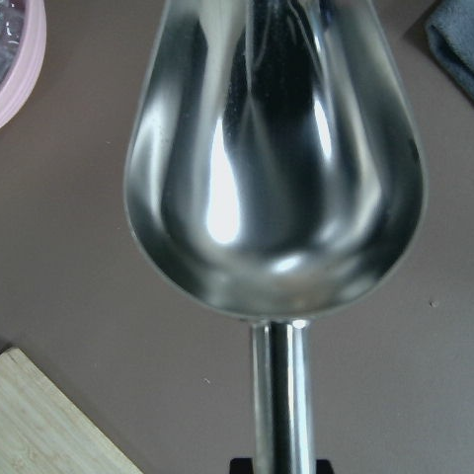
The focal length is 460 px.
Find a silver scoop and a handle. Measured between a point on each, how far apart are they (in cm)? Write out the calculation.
Silver scoop: pixel (276, 177), depth ≈ 12.5 cm
Handle: pixel (284, 439), depth ≈ 10.3 cm
Gap in the image plane ≈ 6.2 cm
Depth gap = 12.5 - 10.3 = 2.2 cm
Total distance = √(gap in the image plane² + depth gap²) = √(6.2² + 2.2²) = 6.6 cm
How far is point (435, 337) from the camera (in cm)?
37.2
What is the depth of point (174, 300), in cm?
37.1
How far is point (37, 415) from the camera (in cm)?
35.6
